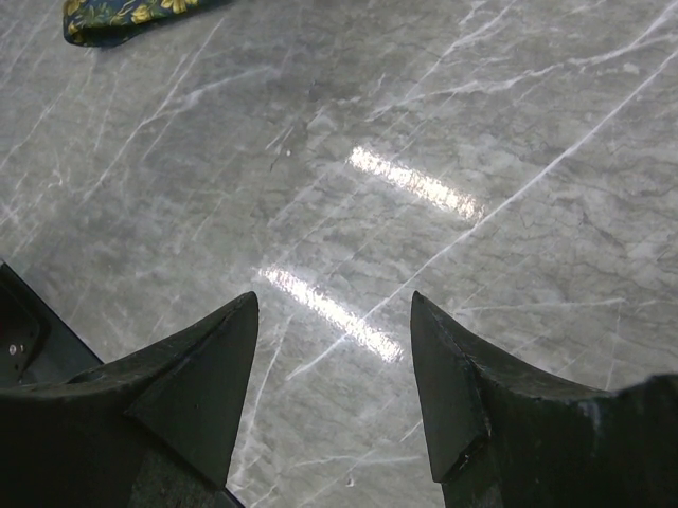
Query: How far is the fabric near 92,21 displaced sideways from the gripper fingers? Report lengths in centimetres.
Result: left 24.8
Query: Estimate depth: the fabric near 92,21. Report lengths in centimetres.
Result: 40.5
